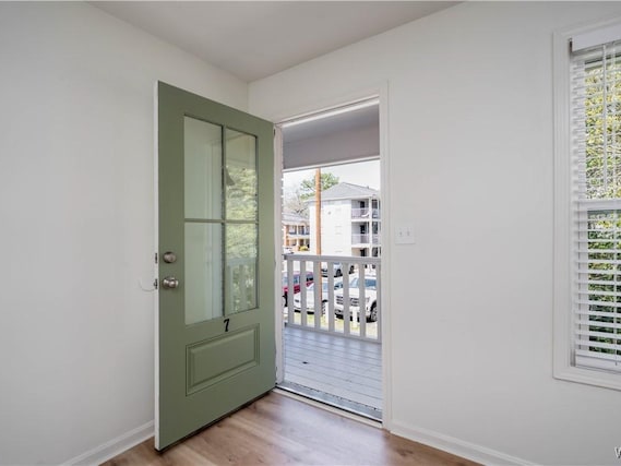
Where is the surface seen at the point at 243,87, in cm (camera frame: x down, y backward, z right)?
(-117, -273, -53)

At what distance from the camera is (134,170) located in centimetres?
201

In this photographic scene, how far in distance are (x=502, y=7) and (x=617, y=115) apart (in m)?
0.76

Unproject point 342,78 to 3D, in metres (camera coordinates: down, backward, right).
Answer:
(-1.03, -2.25, 0.21)

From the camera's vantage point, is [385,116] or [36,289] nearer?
[36,289]

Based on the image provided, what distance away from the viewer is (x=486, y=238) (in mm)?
1756

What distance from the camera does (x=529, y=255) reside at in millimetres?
1636

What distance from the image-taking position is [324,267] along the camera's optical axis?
13.5 feet

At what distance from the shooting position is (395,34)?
6.66 feet

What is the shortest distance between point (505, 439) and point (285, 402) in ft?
4.54

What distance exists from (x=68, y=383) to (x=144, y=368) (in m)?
0.40

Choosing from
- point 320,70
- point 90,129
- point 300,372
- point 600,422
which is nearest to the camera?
point 600,422

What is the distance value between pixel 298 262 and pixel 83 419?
2746 mm

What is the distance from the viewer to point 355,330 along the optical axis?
397 cm

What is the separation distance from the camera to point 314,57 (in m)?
2.35

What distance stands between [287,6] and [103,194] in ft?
4.68

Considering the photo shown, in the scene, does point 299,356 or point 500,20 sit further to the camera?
point 299,356

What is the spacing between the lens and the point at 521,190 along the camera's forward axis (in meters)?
1.66

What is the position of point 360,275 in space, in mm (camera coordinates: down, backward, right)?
(479, -3797, 568)

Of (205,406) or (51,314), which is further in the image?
(205,406)

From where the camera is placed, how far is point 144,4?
1805 millimetres

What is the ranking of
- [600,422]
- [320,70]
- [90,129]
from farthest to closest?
[320,70]
[90,129]
[600,422]

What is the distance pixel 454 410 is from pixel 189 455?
1465 millimetres
